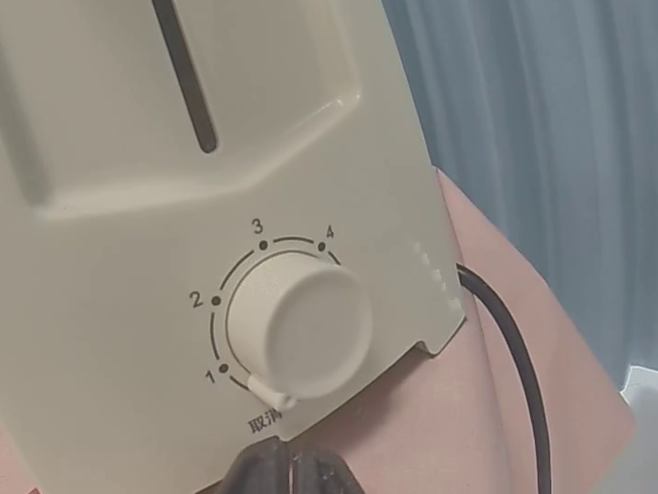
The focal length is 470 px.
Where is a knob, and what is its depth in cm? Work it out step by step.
Location: (297, 312)
Edges: (271, 256), (331, 392)
Span in pixels = sqrt((331 - 271)^2 + (392 - 256)^2) = 149 px
Physical span: about 3.1 cm
Depth = focal length * physical span / span in pixels = 470 * 3.1 / 149 = 9.8 cm
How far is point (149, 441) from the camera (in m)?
0.09
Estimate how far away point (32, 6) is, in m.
0.08
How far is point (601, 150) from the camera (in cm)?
78.3
